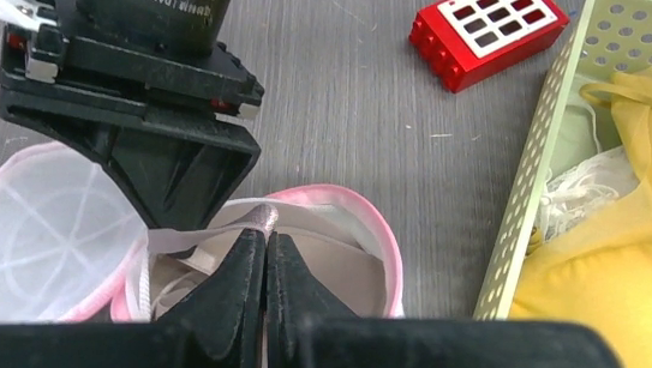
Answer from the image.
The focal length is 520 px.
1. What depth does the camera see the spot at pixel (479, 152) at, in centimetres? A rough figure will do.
roughly 40 cm
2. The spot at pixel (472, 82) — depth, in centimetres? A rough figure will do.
roughly 42 cm
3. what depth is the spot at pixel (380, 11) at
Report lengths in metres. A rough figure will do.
roughly 0.45 m
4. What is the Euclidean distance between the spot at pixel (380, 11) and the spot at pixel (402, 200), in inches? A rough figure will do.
roughly 7 in
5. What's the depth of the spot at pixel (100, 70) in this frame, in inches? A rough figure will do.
roughly 7 in
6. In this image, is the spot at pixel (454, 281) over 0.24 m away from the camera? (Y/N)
Y
